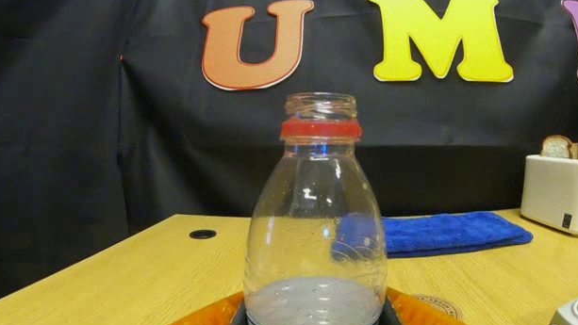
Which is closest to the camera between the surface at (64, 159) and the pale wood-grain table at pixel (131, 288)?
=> pale wood-grain table at pixel (131, 288)
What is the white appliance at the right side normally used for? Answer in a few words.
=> Toasting bread
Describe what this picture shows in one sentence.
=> A clear open bottle with a red ring around its neck stands in front of a wooden table holding a blue towel and a white toaster with bread, with large colourful letters on a black backdrop behind.
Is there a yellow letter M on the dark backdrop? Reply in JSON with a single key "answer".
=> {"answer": "yes"}
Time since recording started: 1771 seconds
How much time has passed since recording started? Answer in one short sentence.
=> 1771 seconds have passed since recording started.
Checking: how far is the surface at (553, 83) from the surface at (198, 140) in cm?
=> 92.5
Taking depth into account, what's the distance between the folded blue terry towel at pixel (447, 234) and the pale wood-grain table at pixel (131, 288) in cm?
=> 49.4
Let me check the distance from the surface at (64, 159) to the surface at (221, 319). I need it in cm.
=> 77.0
